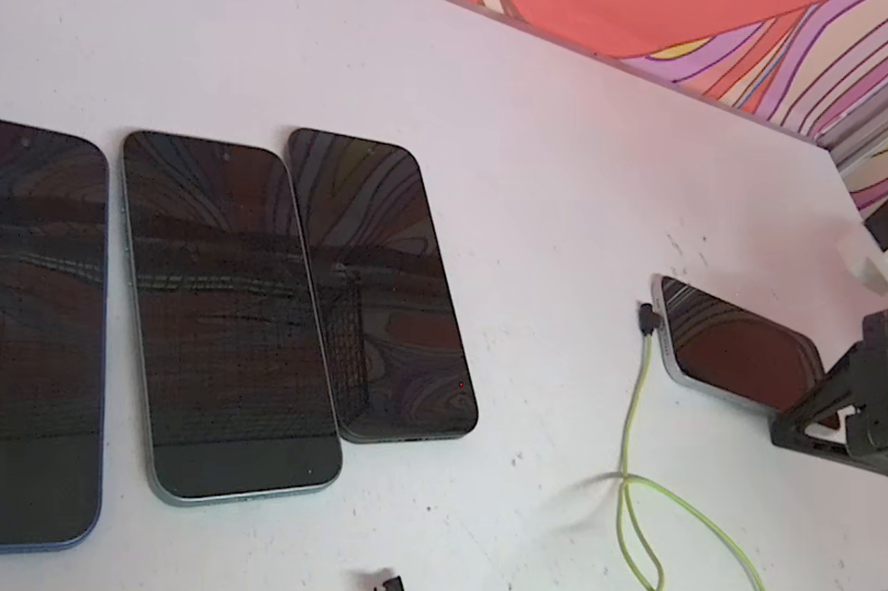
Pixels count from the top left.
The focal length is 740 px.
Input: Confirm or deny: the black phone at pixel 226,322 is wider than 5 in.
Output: no
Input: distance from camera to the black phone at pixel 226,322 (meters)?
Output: 0.286
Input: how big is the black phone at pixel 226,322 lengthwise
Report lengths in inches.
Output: 5.8
